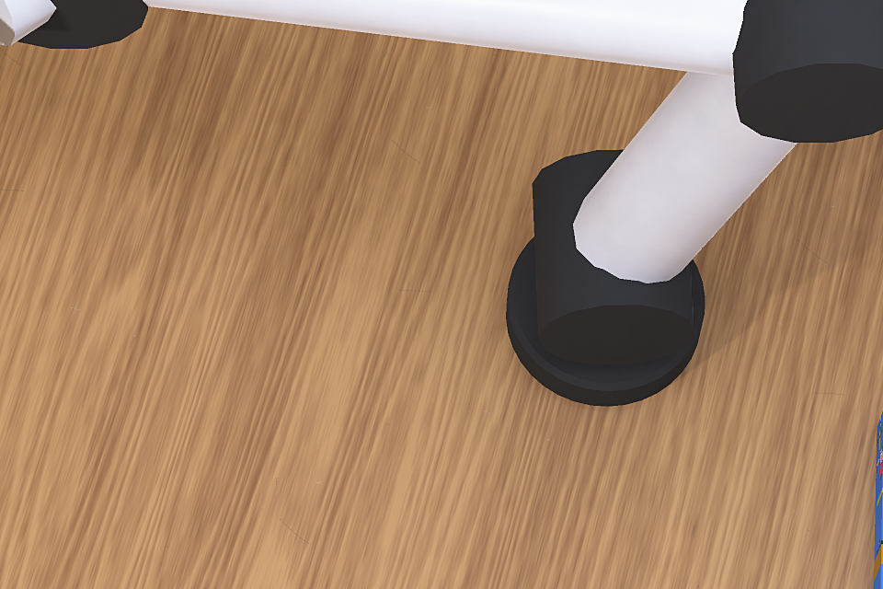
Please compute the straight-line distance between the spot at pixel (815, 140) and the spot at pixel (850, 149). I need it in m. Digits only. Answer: 0.42
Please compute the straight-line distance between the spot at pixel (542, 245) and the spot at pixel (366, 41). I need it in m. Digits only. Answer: 0.26
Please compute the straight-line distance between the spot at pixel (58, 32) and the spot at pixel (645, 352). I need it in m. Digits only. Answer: 0.44
